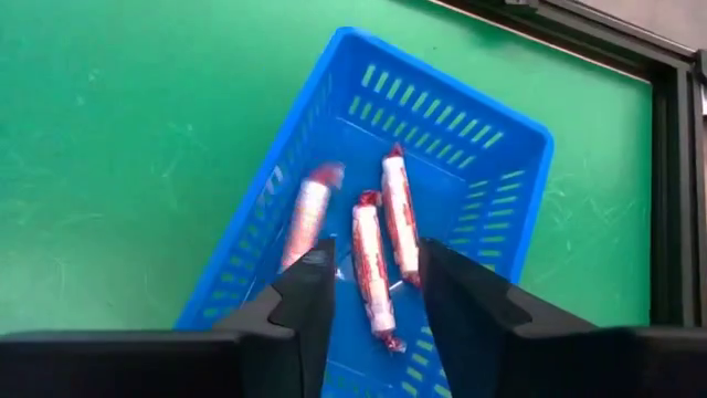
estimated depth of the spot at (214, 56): 212 millimeters
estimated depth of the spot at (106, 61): 198 millimeters
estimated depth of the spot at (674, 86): 269 millimeters
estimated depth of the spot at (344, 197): 205 millimeters
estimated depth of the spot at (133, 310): 175 millimeters
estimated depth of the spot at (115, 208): 183 millimeters
